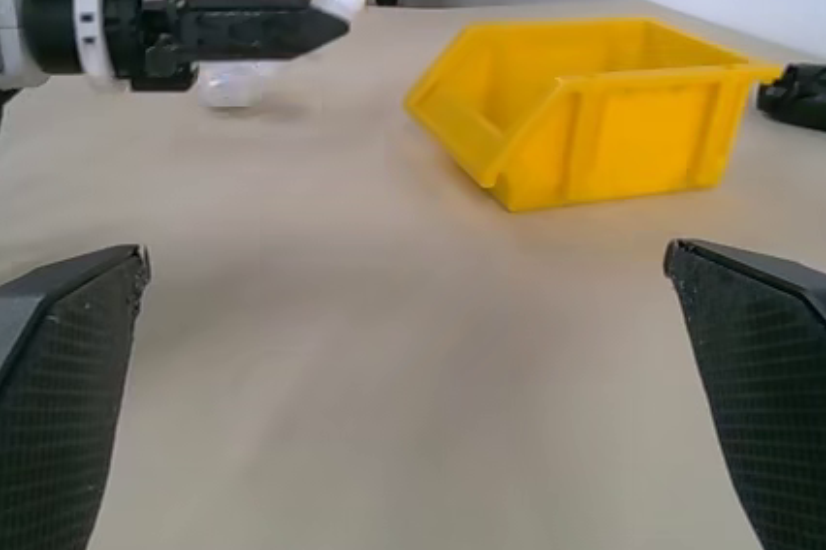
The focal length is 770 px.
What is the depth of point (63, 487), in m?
0.07
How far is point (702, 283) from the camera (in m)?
0.10
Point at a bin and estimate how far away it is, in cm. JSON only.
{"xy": [600, 117], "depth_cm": 41.7}
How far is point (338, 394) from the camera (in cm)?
28.7
